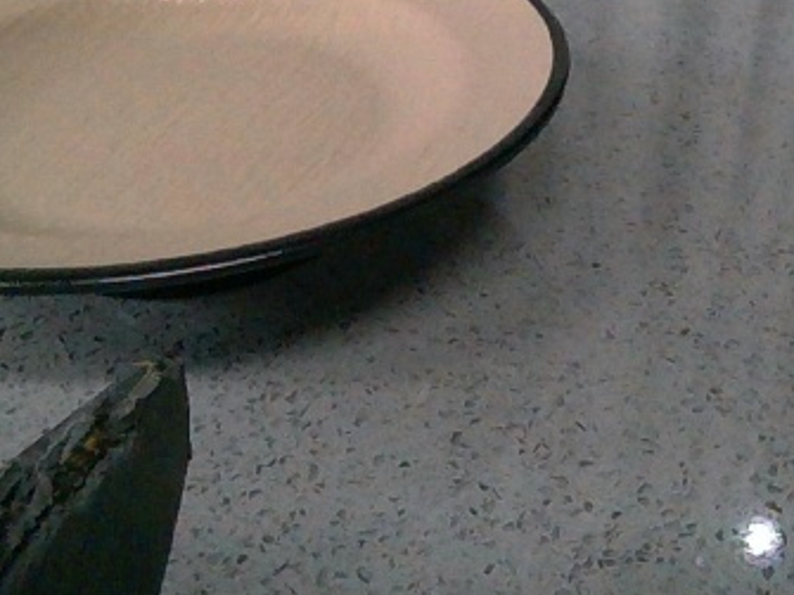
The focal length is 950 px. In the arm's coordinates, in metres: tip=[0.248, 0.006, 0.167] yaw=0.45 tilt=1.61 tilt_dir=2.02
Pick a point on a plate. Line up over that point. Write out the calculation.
Plate: pixel (150, 110)
Going straight down, the gripper lands: below the picture
Offset right in the picture ≈ -0.113 m
Offset up in the picture ≈ 0.192 m
Picture right, in the arm's axes = (cos(yaw), sin(yaw)) = (cos(0.45), sin(0.45)) = (0.900, 0.435)
Picture up, in the arm's axes = (-sin(yaw), cos(yaw)) = (-0.435, 0.900)
Move = offset right × picture right + offset up × picture up = -0.113 × (0.900, 0.435) + 0.192 × (-0.435, 0.900) = (-0.185, 0.124) m
New position = tip + move = (0.248, 0.006) + (-0.185, 0.124) = (0.063, 0.130) m
Distance to move = √((-0.185)² + 0.124²) = 0.223 m
Lined up before the move (within 0.02 m)? 0.223 ≥ 0.02, so no
